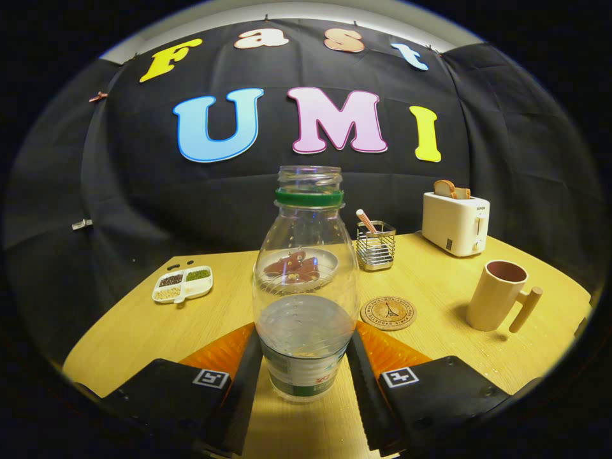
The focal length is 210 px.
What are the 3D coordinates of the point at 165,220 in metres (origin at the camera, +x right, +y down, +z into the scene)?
(-0.513, -0.042, 0.639)

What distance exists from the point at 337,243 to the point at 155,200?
0.767m

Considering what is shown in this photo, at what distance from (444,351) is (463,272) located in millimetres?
284

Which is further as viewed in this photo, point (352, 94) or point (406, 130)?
point (406, 130)

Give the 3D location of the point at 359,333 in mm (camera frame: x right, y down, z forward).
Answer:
(35, 77, 116)

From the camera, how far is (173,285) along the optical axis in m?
0.407

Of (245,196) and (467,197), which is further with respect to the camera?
(245,196)

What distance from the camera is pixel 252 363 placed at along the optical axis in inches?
3.59

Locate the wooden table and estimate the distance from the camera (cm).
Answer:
(162,331), 26.1 cm

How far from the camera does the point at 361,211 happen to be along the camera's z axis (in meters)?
0.384

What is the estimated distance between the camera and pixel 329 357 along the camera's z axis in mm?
99

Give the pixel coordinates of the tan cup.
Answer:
(495, 294)

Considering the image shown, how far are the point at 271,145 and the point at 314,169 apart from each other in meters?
0.623

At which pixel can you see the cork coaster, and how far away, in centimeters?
(388, 313), 29.3 centimeters

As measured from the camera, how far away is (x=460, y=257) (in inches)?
18.32

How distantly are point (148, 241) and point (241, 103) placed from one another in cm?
67.3

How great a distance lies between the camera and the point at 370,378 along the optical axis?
0.227 ft

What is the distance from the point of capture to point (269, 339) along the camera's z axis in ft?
0.323

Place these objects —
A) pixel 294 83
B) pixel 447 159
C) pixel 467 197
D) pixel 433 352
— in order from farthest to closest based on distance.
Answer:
1. pixel 447 159
2. pixel 294 83
3. pixel 467 197
4. pixel 433 352

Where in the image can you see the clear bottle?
[306,287]

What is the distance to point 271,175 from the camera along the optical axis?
657 millimetres
